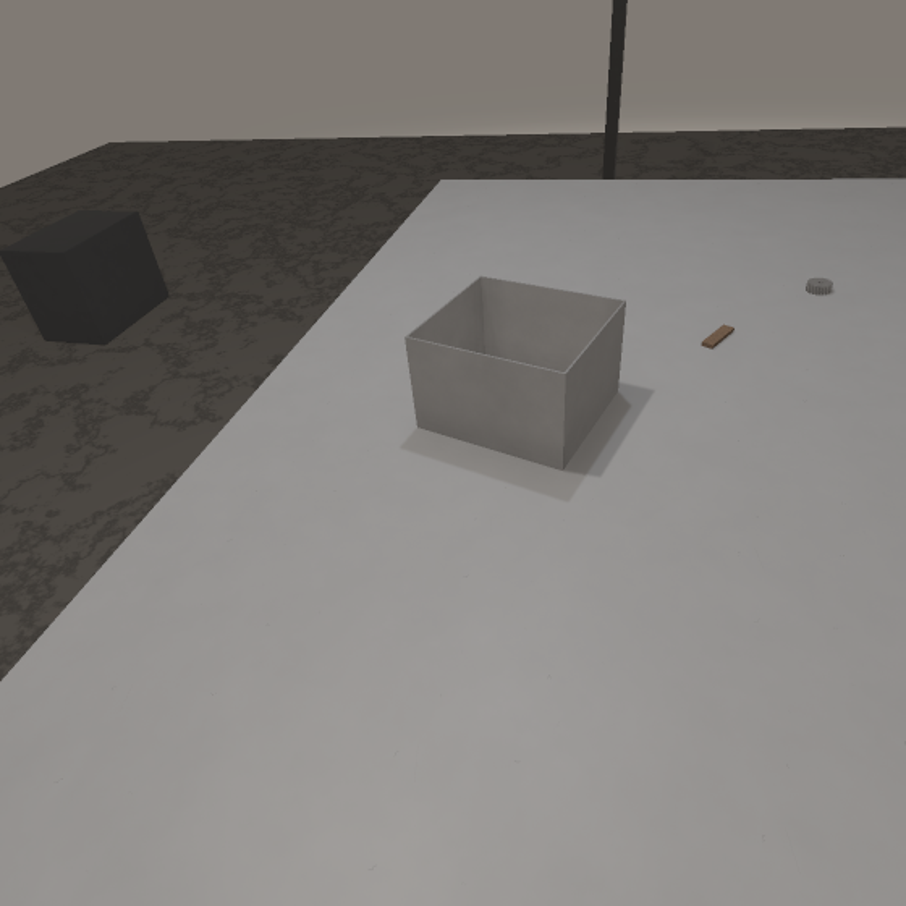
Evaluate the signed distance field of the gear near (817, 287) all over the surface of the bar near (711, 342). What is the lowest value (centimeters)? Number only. 19.2
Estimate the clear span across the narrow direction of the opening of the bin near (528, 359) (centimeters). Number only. 18.5
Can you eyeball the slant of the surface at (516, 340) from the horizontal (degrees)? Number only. 90
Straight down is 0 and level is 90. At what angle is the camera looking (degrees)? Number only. 52
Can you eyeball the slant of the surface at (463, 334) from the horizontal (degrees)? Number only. 90
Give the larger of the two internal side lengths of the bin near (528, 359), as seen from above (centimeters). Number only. 20.5
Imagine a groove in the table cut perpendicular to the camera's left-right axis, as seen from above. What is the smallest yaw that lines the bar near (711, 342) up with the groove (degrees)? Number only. 48
